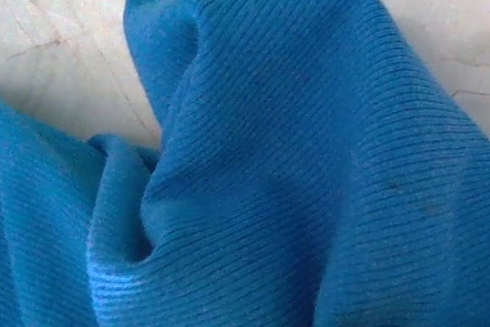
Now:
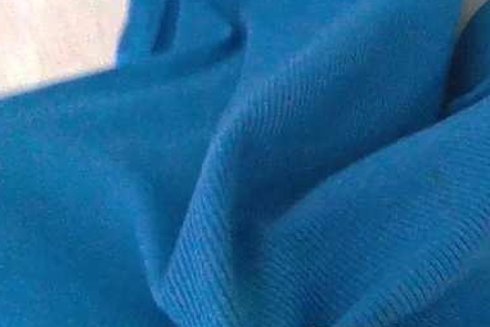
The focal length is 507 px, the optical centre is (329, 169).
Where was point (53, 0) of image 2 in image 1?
out of view
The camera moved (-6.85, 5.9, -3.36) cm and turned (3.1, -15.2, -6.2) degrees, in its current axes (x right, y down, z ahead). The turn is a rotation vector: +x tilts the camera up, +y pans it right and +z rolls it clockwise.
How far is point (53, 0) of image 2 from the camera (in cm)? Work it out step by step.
Same point in image 1: out of view, so can't triangulate
Estimated depth: about 38.9 cm
